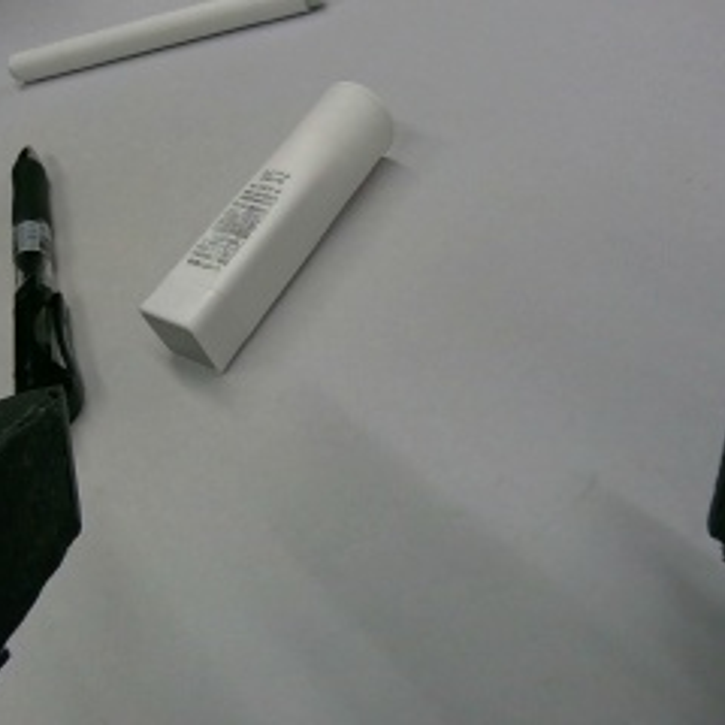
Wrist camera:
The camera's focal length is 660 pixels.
Swinging the camera left or right: which one points it more at the short white tube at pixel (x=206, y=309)?
Answer:
left
Is it true that the short white tube is anywhere but the right half of the image?
Answer:
yes
